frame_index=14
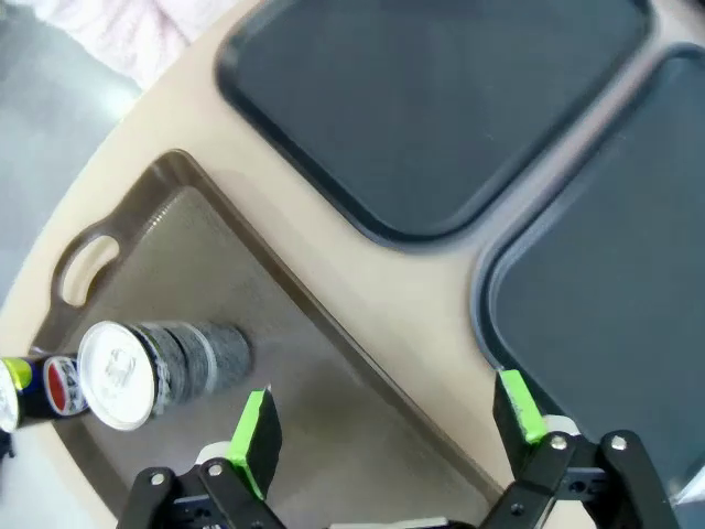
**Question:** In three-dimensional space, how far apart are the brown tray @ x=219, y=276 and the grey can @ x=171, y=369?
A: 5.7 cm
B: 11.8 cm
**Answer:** B

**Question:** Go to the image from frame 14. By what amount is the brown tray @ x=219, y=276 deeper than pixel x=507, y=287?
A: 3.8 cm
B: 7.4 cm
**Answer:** A

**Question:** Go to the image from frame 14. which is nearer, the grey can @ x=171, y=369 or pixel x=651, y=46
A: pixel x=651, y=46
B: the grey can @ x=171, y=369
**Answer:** B

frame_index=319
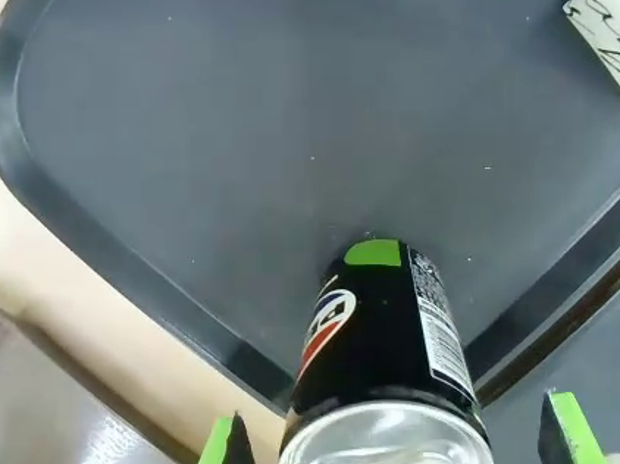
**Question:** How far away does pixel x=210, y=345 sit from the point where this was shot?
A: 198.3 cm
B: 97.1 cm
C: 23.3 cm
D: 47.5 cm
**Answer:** C

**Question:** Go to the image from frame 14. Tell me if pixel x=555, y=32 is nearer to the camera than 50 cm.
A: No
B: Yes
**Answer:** B

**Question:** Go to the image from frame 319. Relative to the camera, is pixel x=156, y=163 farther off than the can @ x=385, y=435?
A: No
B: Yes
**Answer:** B

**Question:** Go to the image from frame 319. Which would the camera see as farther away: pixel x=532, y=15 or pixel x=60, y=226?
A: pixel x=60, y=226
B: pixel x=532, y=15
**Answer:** A

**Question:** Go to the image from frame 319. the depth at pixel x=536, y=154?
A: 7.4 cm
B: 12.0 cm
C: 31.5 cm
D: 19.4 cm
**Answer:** D

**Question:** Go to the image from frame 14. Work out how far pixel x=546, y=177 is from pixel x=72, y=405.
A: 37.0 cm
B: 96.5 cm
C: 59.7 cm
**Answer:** A

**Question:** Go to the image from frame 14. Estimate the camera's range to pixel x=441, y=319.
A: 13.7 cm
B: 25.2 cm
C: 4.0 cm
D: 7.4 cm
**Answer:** B

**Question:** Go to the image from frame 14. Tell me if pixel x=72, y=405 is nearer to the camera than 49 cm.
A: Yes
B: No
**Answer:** A

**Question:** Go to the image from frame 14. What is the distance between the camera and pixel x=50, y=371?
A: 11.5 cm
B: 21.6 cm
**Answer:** B

